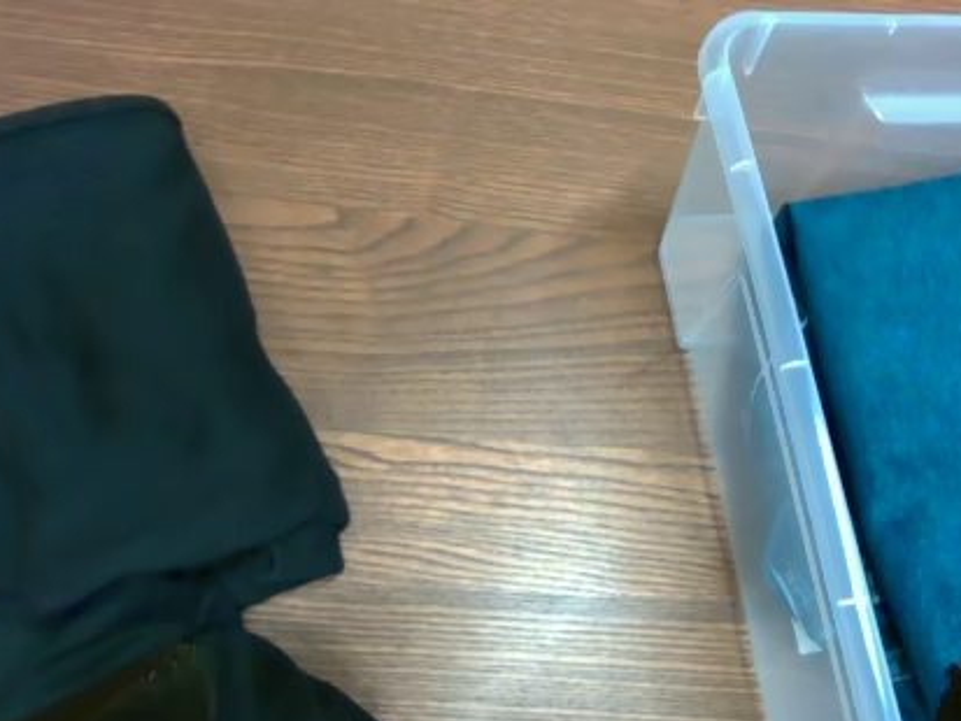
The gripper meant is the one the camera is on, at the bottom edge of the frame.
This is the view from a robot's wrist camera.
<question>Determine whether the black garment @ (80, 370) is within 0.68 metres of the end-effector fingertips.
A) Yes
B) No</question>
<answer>A</answer>
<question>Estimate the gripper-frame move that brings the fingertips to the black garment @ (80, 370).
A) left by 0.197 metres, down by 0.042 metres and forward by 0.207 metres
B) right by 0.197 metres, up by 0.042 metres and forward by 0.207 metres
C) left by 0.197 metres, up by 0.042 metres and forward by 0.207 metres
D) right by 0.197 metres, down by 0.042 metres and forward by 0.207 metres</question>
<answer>A</answer>
